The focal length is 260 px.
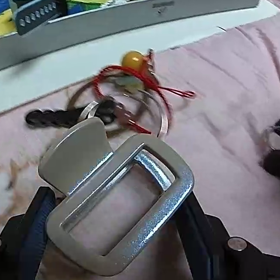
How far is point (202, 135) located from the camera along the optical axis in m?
0.164

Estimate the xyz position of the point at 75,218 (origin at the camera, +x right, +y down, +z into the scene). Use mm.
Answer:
(-25, 32, 99)

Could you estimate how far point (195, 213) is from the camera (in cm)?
9.7

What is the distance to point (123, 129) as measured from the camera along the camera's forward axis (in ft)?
0.528

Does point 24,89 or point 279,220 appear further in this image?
point 24,89

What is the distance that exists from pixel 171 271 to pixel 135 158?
0.057m

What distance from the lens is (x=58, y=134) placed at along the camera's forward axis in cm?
15.6

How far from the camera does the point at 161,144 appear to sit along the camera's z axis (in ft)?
0.380

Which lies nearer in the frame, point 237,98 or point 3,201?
point 3,201

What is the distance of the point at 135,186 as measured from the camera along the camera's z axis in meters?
0.112

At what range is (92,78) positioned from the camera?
188mm

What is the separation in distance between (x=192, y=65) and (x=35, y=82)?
0.125 meters

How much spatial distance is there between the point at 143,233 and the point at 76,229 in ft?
0.088

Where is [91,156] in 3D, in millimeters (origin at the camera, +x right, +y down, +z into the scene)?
(-20, 7, 107)

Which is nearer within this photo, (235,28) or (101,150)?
(101,150)

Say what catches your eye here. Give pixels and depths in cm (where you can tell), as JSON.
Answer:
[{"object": "amber bead", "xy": [132, 60], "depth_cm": 17.7}, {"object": "pink bedspread", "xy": [261, 77], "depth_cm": 20.3}, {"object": "silver buckle", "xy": [119, 201], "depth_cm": 10.9}, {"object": "red cord bracelet", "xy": [148, 84]}]

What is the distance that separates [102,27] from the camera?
0.209 m

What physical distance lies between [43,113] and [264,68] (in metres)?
0.187
